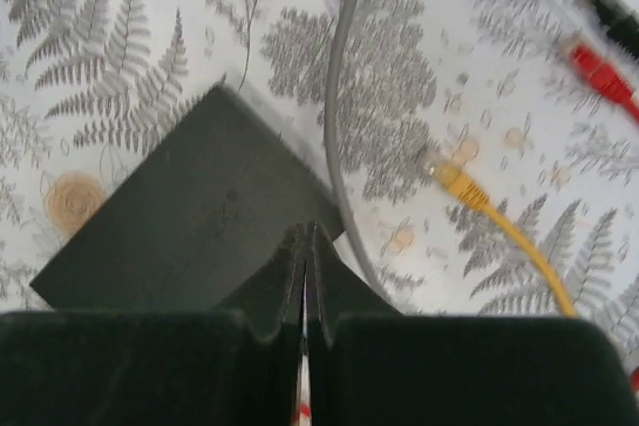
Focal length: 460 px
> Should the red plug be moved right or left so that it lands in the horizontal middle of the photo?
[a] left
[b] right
a
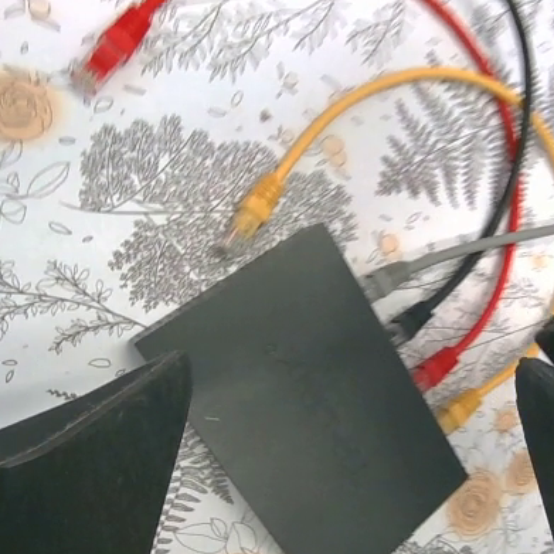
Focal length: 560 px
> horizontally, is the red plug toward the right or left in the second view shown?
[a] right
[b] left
b
